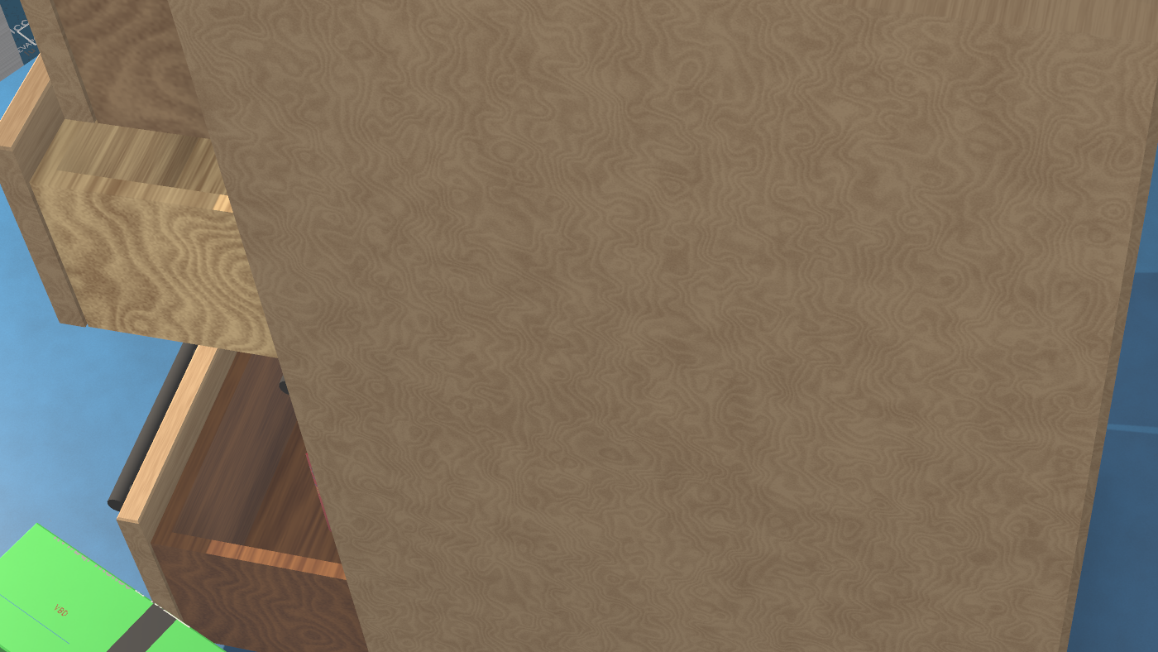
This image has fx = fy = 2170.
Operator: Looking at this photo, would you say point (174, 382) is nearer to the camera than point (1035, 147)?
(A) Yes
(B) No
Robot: B
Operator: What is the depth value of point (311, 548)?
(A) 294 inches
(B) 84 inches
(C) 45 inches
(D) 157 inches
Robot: C
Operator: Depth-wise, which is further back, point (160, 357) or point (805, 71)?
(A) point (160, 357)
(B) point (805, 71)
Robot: A
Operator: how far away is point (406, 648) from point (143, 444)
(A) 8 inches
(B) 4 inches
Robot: A
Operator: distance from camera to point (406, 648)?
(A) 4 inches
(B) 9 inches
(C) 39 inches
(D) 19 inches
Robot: C
